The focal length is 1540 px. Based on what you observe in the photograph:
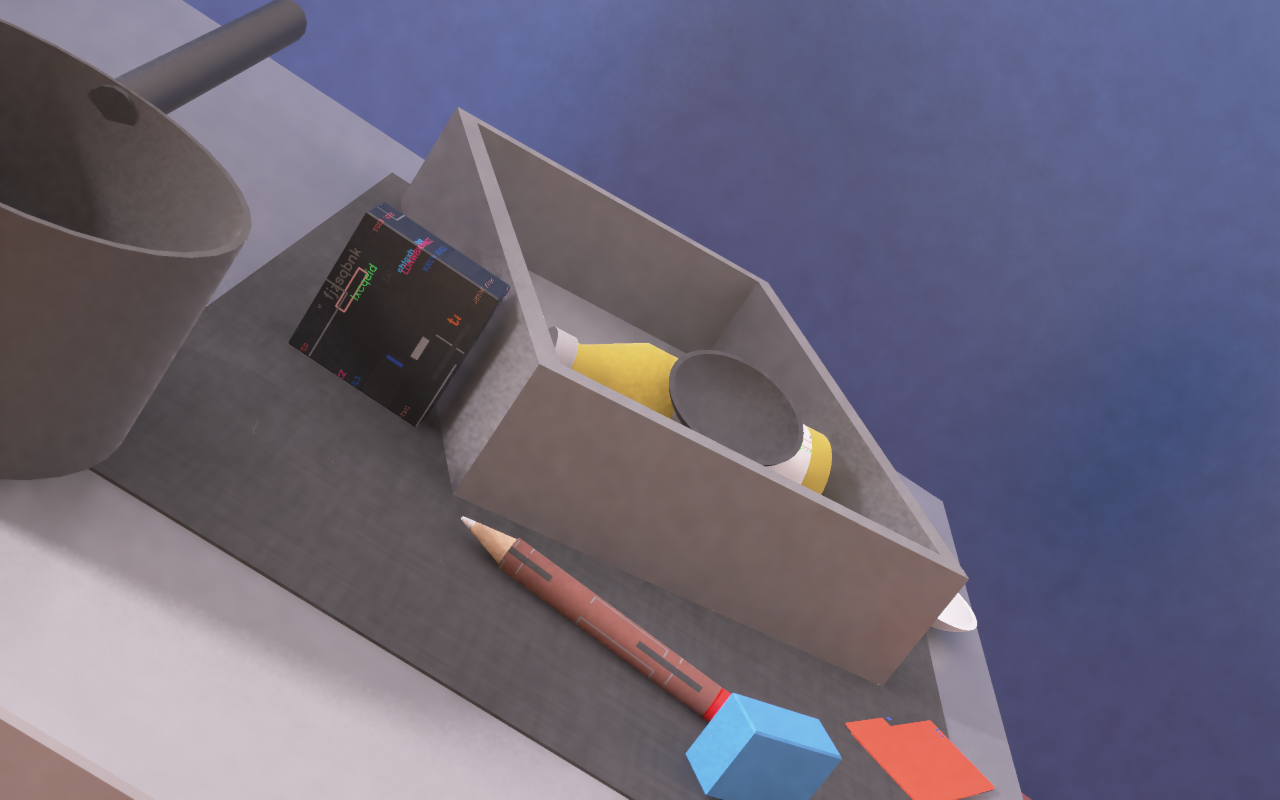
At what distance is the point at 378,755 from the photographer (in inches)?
19.90

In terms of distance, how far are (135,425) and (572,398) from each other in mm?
191

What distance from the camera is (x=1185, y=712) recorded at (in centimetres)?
329.1

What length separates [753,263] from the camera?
10.456 ft

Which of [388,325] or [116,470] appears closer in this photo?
[116,470]

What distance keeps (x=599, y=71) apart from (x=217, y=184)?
261.7cm

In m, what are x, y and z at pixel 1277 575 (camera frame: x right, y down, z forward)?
(1.322, 0.364, 3.185)

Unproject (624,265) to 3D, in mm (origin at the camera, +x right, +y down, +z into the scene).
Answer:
(-11, -93, 1067)

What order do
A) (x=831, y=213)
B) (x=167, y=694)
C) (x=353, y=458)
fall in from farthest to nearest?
(x=831, y=213), (x=353, y=458), (x=167, y=694)

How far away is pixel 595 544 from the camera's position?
727 mm

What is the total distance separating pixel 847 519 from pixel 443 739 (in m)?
0.280

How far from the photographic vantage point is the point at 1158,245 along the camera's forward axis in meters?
3.053

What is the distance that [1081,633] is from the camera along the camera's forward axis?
3.281 m

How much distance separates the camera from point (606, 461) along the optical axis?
70.7cm

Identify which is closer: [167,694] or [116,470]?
[167,694]

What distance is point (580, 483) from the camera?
27.93 inches

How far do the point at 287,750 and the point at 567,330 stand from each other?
53.8 cm
